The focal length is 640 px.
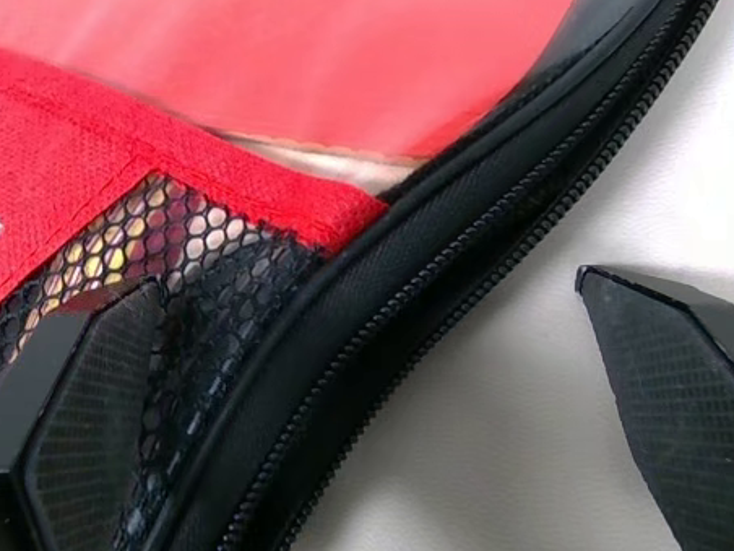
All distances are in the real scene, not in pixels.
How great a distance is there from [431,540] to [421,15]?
0.291 feet

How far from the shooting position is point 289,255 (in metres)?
0.101

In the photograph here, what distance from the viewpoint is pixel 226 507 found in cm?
9.3

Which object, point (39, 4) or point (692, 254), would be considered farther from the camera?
point (39, 4)

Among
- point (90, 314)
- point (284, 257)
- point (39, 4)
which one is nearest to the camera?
point (90, 314)

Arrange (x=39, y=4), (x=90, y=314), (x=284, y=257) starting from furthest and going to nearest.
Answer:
(x=39, y=4) → (x=284, y=257) → (x=90, y=314)

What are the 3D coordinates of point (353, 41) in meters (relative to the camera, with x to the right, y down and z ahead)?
(-0.003, -0.043, 0.117)

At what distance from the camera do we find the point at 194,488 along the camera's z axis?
9.1cm

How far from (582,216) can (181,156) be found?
2.76 inches

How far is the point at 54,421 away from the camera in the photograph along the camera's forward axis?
0.062 meters

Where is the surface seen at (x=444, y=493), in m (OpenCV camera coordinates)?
(0.012, 0.034, 0.105)

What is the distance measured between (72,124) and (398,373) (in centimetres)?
8.1

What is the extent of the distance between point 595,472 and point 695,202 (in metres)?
0.046

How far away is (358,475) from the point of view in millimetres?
108

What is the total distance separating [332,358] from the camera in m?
0.097

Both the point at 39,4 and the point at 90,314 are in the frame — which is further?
the point at 39,4

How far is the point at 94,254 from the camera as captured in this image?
4.41 inches

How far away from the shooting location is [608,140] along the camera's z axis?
0.106 metres

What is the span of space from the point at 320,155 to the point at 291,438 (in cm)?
4.8

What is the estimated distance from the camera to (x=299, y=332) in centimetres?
9.7

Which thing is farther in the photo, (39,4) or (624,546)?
(39,4)

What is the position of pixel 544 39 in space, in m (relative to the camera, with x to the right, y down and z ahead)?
(0.029, -0.039, 0.106)

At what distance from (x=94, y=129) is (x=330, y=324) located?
0.064 metres
